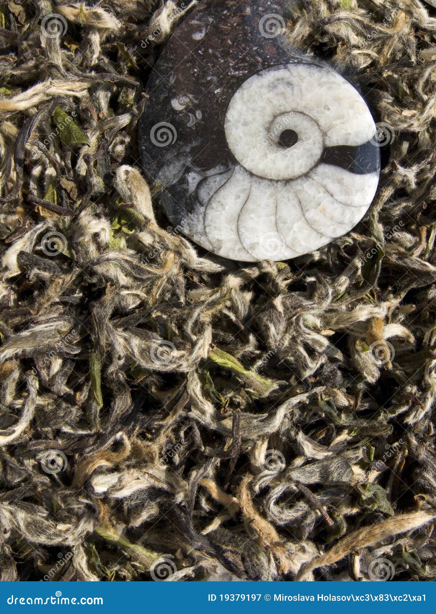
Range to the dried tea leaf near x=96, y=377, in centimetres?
13.1

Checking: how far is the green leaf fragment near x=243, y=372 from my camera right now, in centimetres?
13.1

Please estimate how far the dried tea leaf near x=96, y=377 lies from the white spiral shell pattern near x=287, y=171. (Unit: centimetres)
5.4

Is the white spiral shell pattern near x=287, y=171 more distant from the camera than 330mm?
No

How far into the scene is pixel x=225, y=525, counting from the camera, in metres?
0.136

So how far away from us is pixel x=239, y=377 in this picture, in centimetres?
13.3

